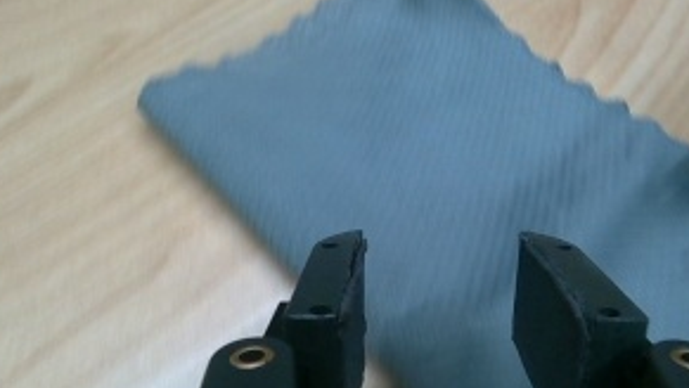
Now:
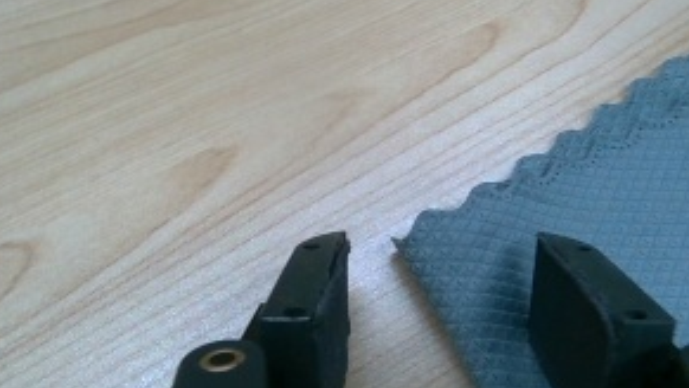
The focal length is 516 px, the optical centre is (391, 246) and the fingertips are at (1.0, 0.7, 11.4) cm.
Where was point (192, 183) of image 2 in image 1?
out of view
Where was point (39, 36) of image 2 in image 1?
out of view
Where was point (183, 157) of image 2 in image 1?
out of view
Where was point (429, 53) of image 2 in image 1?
[178, 2]
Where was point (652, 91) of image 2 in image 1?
[332, 3]
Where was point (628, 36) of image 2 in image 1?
out of view
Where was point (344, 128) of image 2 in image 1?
[114, 56]
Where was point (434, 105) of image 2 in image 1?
[181, 34]
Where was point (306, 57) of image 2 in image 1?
[86, 16]
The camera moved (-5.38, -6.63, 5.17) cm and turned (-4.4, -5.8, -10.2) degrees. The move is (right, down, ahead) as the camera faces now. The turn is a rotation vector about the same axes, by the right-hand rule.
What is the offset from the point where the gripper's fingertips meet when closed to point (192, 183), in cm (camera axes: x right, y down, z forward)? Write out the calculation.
Match in image 1: out of view, so can't triangulate
Estimated depth: about 12.6 cm
Right of the camera = (x - centre x) * depth / focal length = (192 - 391) * 12.6 / 516 = -4.9 cm
Down from the camera = (y - centre y) * depth / focal length = (183 - 246) * 12.6 / 516 = -1.5 cm
Offset = (right, down, depth) - fingertips = (-4.9, -1.5, 12.6) - (1.0, 0.7, 11.4) = (-5.9, -2.2, 1.2) cm
Between the fingers? no
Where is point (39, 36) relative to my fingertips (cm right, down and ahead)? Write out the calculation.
Match in image 1: out of view, so can't triangulate
Estimated depth: about 14.7 cm
Right of the camera: about -10.2 cm
Down from the camera: about -6.1 cm
Offset = (right, down, depth) - fingertips = (-10.2, -6.1, 14.7) - (1.0, 0.7, 11.4) = (-11.2, -6.8, 3.3) cm
Between the fingers? no
